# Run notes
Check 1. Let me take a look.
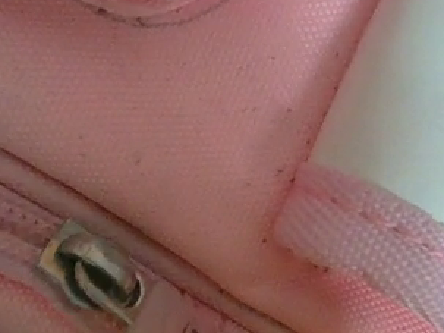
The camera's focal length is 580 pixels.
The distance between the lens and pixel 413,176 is 79 millimetres.
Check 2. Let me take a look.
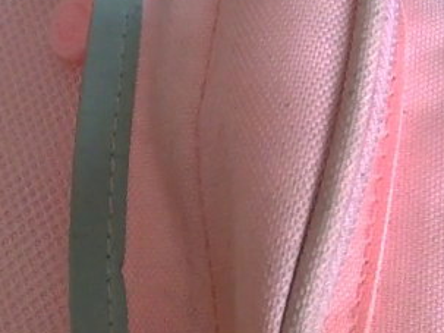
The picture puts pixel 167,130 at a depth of 121 millimetres.
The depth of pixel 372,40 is 95 millimetres.
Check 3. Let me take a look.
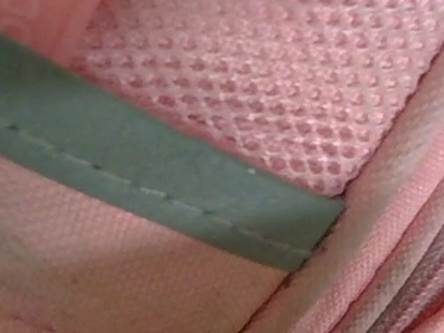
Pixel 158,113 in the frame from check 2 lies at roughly 125 millimetres from the camera.
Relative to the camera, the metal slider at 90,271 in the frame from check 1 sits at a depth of 75 millimetres.
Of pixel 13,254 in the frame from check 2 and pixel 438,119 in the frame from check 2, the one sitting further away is pixel 13,254 in the frame from check 2.
